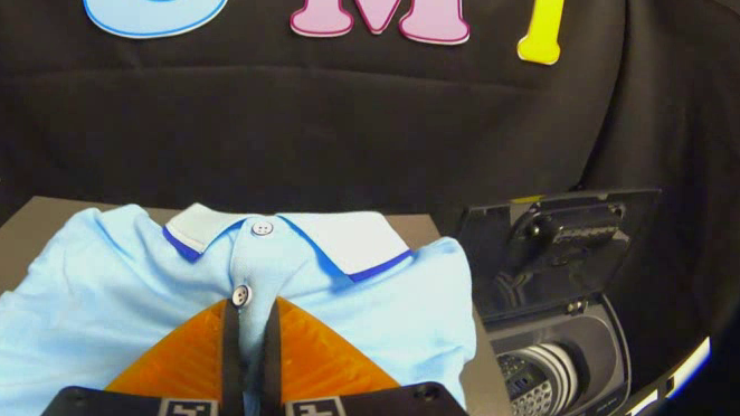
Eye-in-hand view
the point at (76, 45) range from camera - 43.9 cm
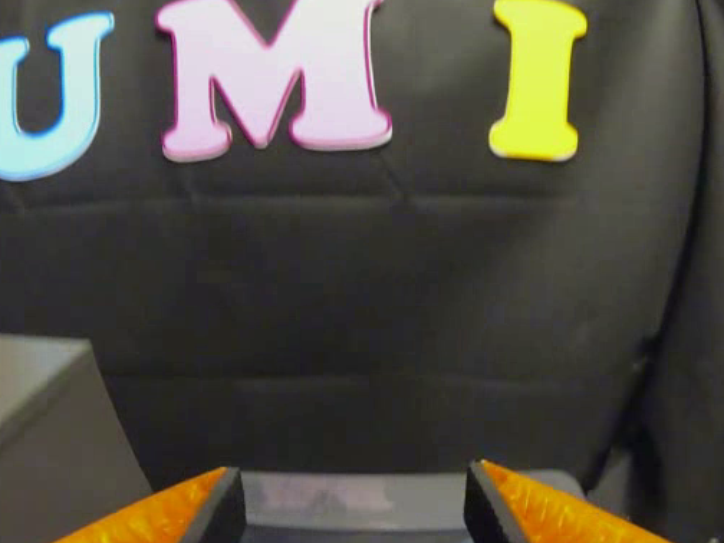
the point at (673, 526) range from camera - 63.6 cm
